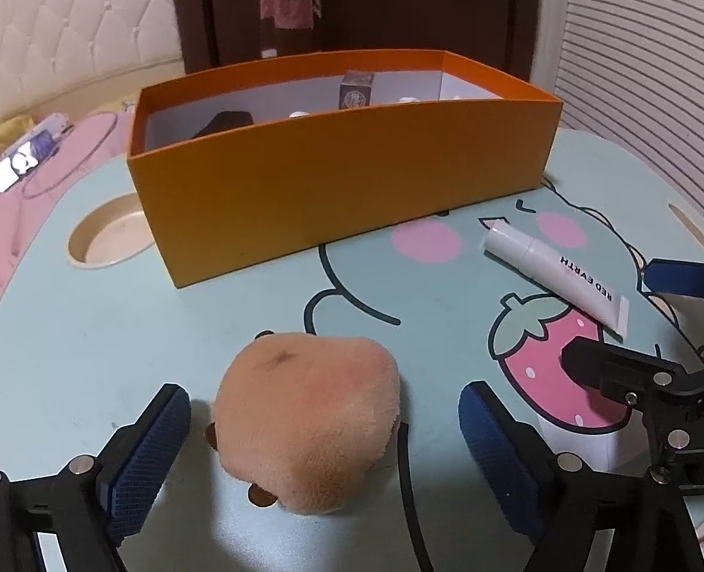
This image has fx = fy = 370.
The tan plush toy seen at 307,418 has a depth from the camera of 8 centimeters.
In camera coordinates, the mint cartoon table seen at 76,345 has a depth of 13 centimeters.
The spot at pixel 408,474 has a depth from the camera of 10 centimeters.
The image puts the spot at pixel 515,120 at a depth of 17 centimeters.
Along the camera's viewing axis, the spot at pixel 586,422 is 11 centimeters out.
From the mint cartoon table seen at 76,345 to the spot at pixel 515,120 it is 25 centimeters.
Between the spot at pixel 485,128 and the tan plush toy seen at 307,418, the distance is 16 centimeters.
